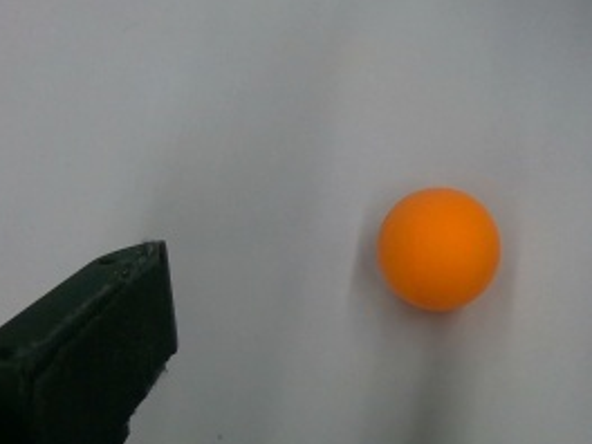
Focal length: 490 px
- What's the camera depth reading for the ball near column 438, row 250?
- About 0.141 m.
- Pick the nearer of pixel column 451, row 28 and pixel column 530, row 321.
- Pixel column 530, row 321.
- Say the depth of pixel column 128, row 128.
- About 0.227 m.
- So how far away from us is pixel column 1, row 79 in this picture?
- About 0.253 m.
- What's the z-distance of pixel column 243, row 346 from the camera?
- About 0.187 m.
